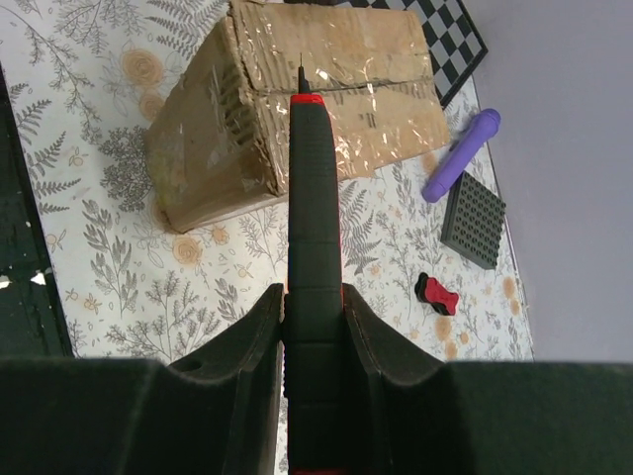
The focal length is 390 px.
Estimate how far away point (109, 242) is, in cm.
35.4
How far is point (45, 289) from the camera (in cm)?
32.5
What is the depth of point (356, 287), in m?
0.511
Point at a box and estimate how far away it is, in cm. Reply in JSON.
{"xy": [216, 141], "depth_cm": 24.5}
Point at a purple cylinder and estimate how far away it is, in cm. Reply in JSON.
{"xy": [485, 124], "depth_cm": 65.7}
